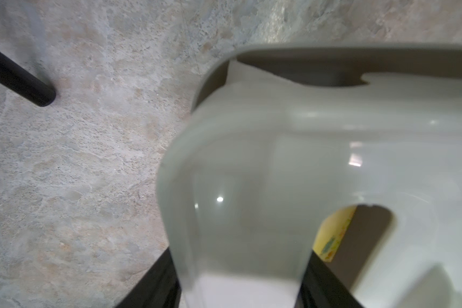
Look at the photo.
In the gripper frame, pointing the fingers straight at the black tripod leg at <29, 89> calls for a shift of 15 centimeters left and 7 centimeters up.
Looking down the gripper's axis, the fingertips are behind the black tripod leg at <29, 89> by 7 centimeters.
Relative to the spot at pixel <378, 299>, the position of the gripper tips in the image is higher.
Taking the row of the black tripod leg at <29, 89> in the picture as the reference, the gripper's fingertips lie below it.
